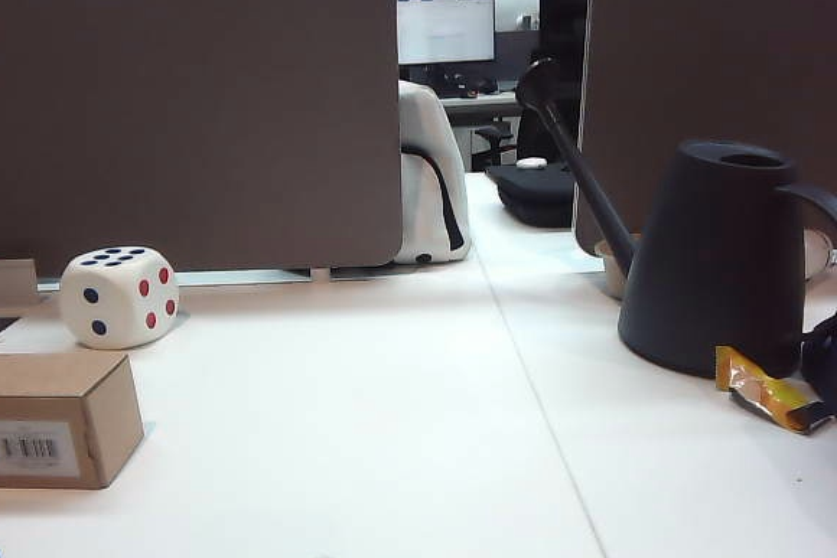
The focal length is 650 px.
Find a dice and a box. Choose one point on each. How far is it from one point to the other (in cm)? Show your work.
Dice: pixel (120, 290), depth ≈ 60.0 cm
Box: pixel (5, 420), depth ≈ 41.0 cm
Offset in the image plane ≈ 8.8 cm
Depth offset = 60.0 − 41.0 = 19.0 cm
Distance = √(offset in the image plane² + depth offset²) = √(8.8² + 19.0²) = 20.9 cm
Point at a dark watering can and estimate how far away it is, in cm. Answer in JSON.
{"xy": [713, 271], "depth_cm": 51.0}
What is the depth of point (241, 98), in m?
0.70
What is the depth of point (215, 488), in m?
0.42
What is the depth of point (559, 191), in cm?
96.4
